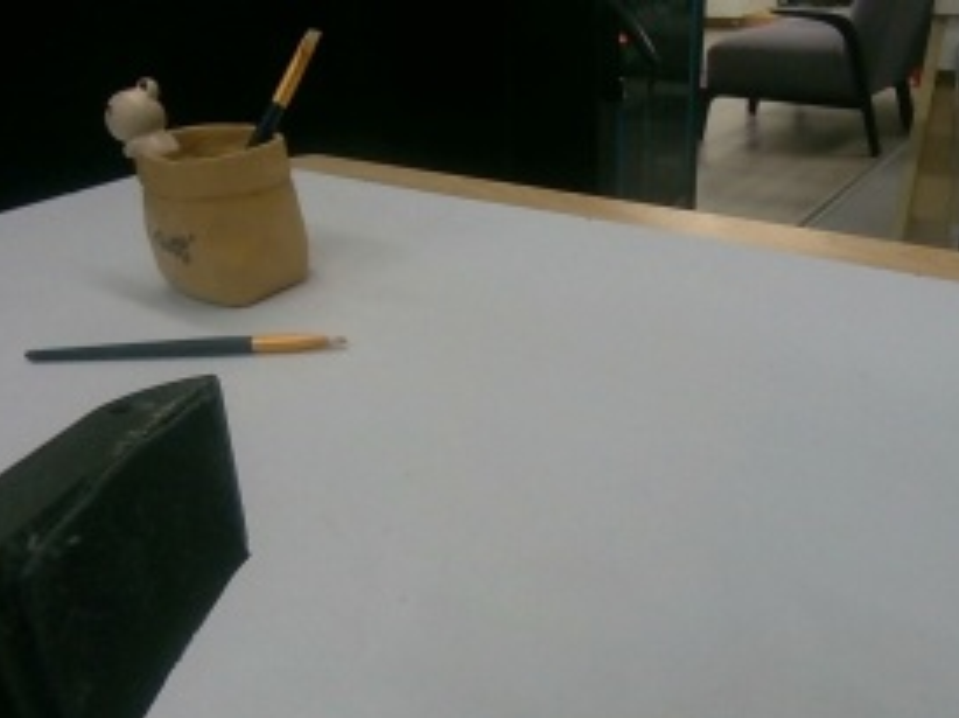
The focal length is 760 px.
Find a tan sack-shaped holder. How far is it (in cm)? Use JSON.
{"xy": [225, 215], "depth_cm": 37.2}
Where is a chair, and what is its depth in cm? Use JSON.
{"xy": [827, 61], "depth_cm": 300.8}
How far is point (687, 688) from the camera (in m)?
0.19
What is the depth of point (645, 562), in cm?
22.7
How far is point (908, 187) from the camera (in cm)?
148.6
